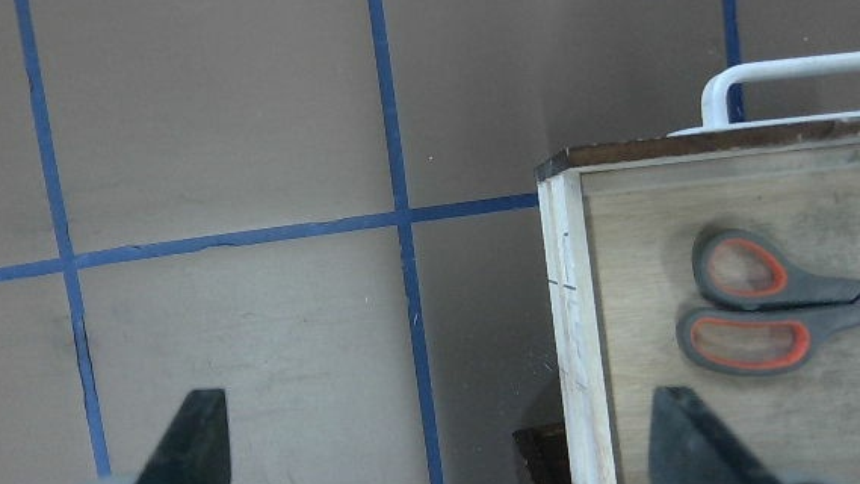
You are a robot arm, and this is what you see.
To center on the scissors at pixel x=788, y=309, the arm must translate right.
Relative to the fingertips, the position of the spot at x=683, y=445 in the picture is lower.
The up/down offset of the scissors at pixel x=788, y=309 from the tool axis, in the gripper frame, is 5.5cm down.
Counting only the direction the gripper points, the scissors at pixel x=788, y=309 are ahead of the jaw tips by 22.5cm.
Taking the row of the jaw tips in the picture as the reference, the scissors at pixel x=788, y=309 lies above it.
